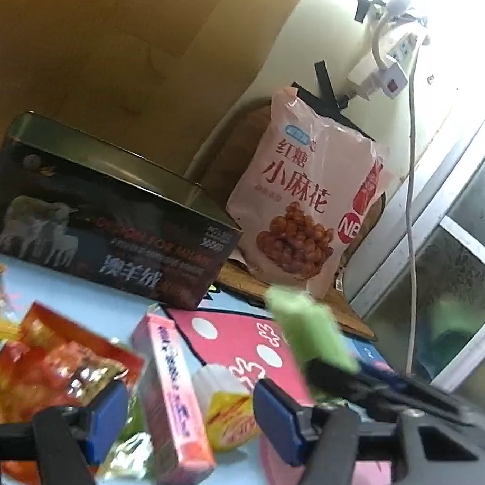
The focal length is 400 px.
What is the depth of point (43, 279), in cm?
26.6
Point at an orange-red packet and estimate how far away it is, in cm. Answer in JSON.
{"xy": [50, 367], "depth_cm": 17.9}
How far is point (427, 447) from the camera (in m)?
0.078
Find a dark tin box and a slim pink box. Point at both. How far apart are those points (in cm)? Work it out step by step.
Dark tin box: at (109, 230), depth ~ 27.8 cm
Slim pink box: at (175, 399), depth ~ 21.0 cm
Difference in the image plane ~ 11.6 cm
Depth difference = 27.8 - 21.0 = 6.8 cm
Distance = sqrt(difference in the image plane**2 + depth difference**2) = sqrt(11.6**2 + 6.8**2) = 13.4 cm
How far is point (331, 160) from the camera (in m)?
0.464
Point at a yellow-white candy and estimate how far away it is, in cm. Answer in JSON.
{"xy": [227, 409], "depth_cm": 21.2}
